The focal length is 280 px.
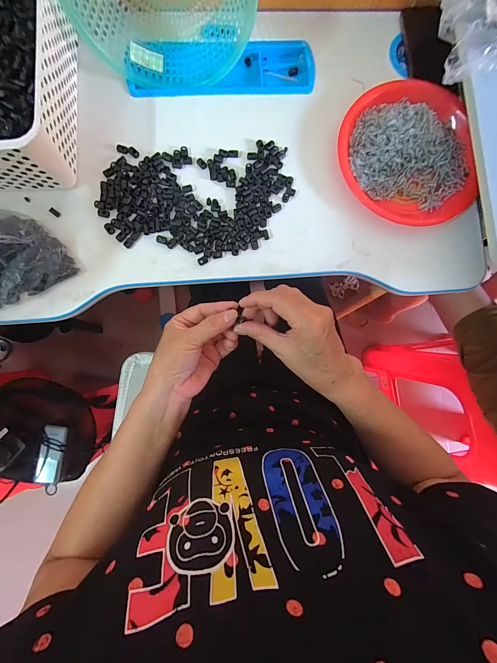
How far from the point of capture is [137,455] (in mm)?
298

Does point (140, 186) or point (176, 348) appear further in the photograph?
point (140, 186)

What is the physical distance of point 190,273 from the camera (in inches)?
16.75

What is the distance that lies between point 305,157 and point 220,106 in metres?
0.159

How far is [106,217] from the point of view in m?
0.423

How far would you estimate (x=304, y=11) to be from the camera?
502 mm

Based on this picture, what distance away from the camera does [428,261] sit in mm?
460

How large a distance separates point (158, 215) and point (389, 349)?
0.871 m

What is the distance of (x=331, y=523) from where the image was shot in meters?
0.213

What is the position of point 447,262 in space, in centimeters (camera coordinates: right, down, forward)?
(32.2, -11.2, 46.0)

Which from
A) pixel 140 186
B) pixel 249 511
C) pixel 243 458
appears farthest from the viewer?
pixel 140 186

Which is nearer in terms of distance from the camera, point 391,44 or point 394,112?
point 394,112

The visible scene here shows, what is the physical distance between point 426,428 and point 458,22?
1.280m

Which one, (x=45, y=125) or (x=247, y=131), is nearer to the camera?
(x=45, y=125)

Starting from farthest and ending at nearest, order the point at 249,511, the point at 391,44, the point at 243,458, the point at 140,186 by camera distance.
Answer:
1. the point at 391,44
2. the point at 140,186
3. the point at 243,458
4. the point at 249,511

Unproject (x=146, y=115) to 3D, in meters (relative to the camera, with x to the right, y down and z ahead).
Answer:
(-0.160, -0.341, 0.450)

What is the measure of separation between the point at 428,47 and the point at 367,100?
0.196 meters

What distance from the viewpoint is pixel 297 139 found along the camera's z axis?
45.6cm

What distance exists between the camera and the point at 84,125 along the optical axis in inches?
17.30

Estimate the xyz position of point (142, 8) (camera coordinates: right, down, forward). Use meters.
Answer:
(-0.163, -0.497, 0.439)

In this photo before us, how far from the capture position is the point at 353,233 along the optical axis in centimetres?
44.1

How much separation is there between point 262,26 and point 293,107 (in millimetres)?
162

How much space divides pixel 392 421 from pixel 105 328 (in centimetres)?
100.3
